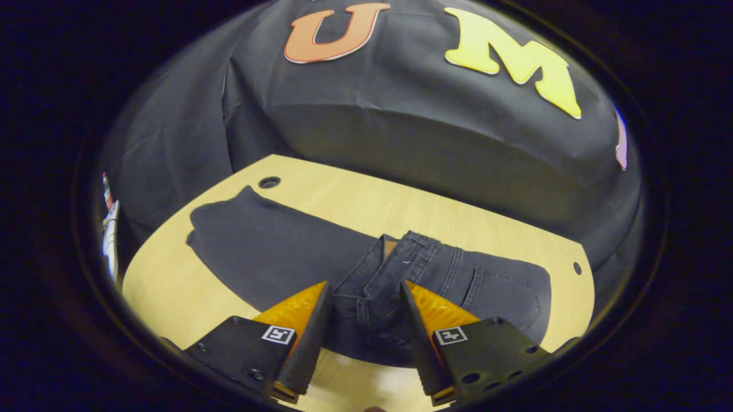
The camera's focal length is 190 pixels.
depth of the wooden table seen at (487, 234)
A: 141.2 centimeters
B: 14.7 centimeters
C: 66.4 centimeters
D: 31.2 centimeters
D
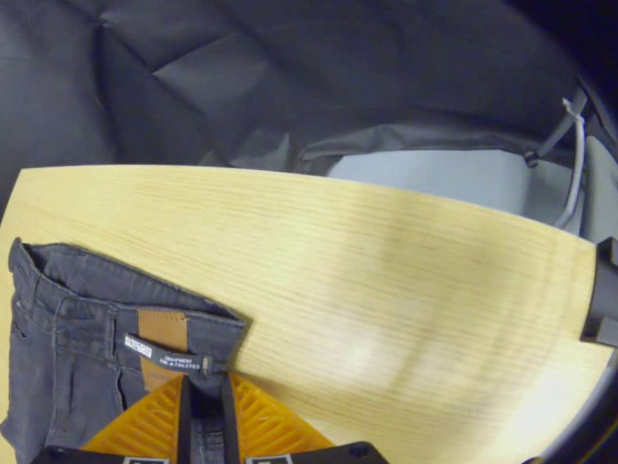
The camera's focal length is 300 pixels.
depth of the point at (304, 447)
A: 2.3 centimeters
B: 4.1 centimeters
C: 7.4 centimeters
D: 1.3 centimeters
C
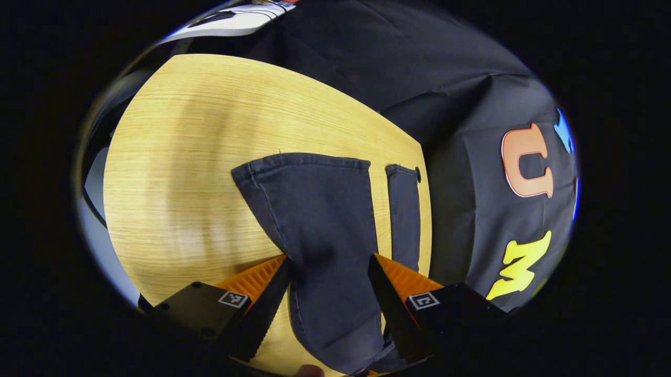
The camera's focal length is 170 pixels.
depth of the light wooden table seen at (199, 157)
A: 9.7 centimeters
B: 17.5 centimeters
C: 5.4 centimeters
A
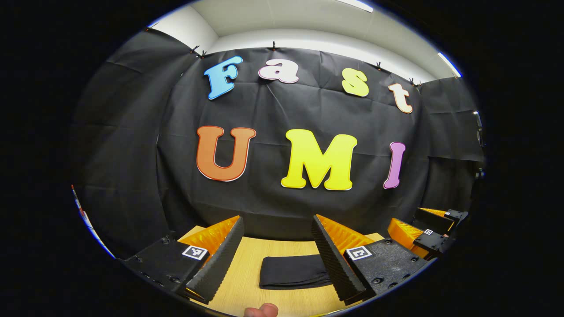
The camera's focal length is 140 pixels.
depth of the point at (269, 191)
A: 36.3 centimeters
B: 21.1 centimeters
C: 62.4 centimeters
C
